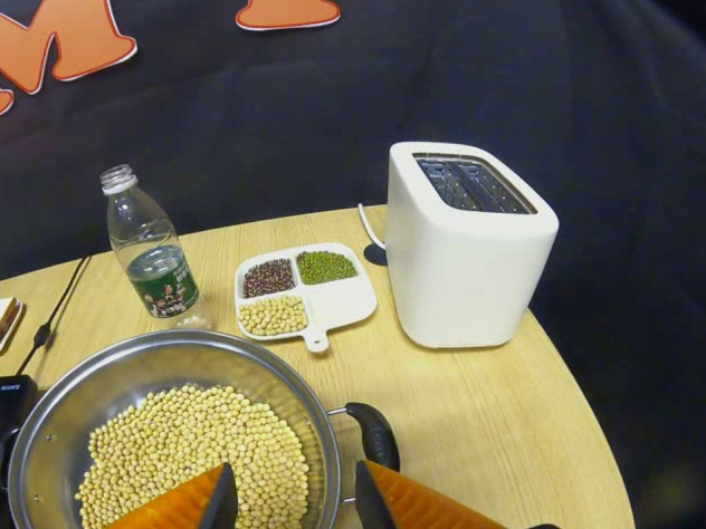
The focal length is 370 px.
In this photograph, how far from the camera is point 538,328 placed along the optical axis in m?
0.365

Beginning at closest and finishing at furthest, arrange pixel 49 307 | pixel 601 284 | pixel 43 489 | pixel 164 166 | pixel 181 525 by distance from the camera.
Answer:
1. pixel 181 525
2. pixel 43 489
3. pixel 49 307
4. pixel 164 166
5. pixel 601 284

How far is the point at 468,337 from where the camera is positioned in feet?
1.052

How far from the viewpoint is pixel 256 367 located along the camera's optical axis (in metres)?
0.252

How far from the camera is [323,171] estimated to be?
0.594 meters

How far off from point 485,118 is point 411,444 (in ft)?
1.923

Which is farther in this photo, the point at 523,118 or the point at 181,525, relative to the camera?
the point at 523,118

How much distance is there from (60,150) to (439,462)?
2.309 feet

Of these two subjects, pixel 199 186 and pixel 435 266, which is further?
pixel 199 186

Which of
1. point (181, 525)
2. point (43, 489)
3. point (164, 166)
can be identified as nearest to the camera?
point (181, 525)

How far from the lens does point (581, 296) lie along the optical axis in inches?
25.26

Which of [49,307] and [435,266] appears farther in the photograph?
[49,307]

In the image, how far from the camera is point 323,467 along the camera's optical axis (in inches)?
7.45

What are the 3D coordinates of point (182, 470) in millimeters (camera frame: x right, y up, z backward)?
(-128, -180, -215)

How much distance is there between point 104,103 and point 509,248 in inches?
22.34

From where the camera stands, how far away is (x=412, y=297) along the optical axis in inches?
12.42

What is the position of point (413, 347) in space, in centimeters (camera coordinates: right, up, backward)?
(6.1, -9.0, -34.5)

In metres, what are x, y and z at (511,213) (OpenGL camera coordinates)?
(0.125, 0.049, -0.264)

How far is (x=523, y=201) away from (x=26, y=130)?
71.2 cm

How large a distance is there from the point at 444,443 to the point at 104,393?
29.7cm

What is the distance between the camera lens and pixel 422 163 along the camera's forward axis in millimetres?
373

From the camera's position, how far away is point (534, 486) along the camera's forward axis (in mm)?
209

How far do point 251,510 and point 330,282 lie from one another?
0.932 feet
